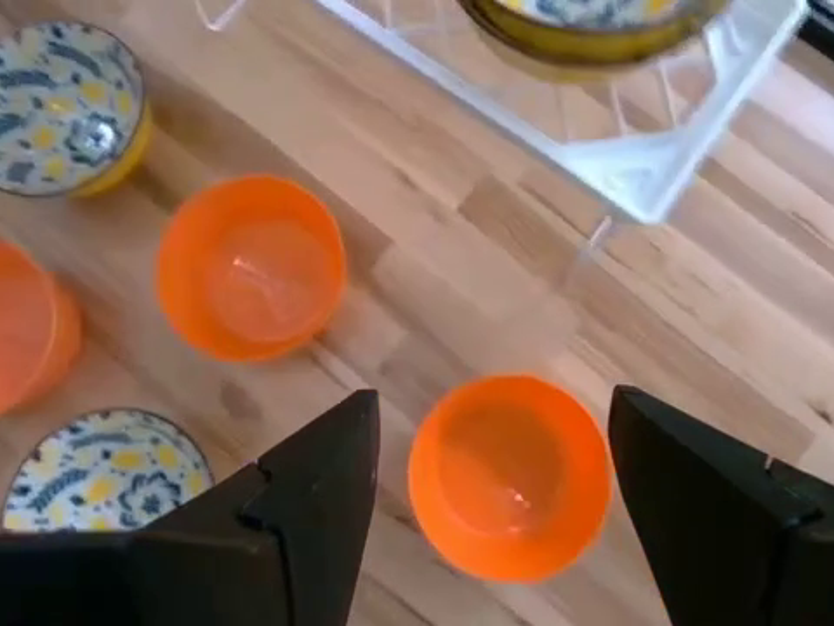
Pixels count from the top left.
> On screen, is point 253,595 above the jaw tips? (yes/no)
No.
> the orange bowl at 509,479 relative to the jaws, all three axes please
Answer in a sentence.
The gripper-frame move from the fingertips to the orange bowl at 509,479 is 28 mm to the right, 176 mm down and 215 mm forward.
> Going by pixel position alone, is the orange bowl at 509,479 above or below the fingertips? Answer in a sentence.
In the image, the orange bowl at 509,479 is below the fingertips.
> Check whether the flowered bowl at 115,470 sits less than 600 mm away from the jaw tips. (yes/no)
Yes.
